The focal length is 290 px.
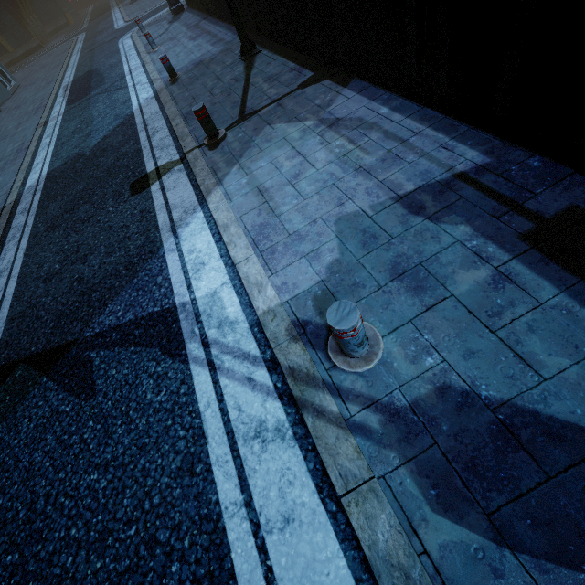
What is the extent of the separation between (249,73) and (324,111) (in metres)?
3.40

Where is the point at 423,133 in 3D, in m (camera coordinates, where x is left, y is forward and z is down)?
(-1.66, 3.71, -2.01)

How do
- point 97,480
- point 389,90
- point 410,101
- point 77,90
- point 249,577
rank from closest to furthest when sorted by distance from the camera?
point 249,577, point 97,480, point 410,101, point 389,90, point 77,90

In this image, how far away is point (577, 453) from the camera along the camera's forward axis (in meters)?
1.72

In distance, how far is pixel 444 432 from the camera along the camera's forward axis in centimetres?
198

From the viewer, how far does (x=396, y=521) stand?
1799 millimetres

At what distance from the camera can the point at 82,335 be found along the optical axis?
147 inches

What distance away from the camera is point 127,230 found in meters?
4.79

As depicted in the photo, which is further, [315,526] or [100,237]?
[100,237]

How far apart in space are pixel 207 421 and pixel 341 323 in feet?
5.02

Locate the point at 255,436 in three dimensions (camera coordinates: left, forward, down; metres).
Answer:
(0.30, 2.37, 1.16)

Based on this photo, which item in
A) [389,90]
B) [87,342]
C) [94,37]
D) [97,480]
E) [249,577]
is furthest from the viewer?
[94,37]

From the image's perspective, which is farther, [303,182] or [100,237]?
[100,237]

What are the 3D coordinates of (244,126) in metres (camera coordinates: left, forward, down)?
(0.90, 5.47, -3.10)

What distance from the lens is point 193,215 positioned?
4.43 meters

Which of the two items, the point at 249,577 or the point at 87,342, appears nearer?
the point at 249,577

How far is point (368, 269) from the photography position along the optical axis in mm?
2877

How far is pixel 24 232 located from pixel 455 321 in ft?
26.4

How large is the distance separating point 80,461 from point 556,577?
11.8 ft

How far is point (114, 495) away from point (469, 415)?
289 cm

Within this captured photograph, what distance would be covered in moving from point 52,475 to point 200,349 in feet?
5.83

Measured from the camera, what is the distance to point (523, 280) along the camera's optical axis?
7.70ft

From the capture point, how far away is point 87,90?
11867 millimetres
